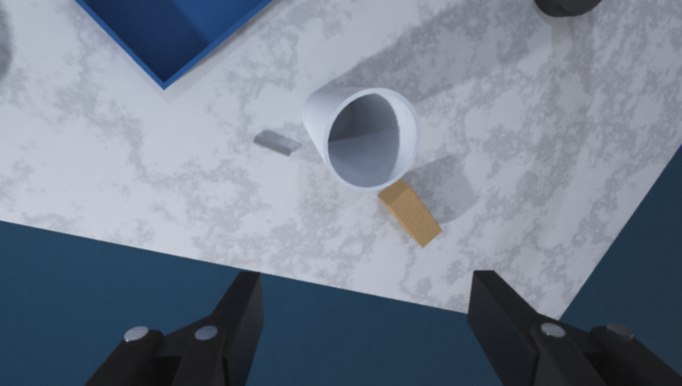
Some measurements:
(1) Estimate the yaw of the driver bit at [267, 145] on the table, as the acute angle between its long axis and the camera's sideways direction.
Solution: Roughly 27 degrees
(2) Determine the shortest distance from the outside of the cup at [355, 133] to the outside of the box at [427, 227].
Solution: Roughly 7 cm
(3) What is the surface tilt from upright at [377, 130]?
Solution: Roughly 6 degrees
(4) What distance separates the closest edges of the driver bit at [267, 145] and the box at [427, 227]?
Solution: Roughly 10 cm
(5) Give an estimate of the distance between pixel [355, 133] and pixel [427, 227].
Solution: Roughly 13 cm
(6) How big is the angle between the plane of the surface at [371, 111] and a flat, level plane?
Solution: Roughly 84 degrees
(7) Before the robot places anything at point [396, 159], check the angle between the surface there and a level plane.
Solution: Roughly 84 degrees
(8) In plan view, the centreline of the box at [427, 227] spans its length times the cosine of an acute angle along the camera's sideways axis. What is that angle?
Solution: Roughly 52 degrees
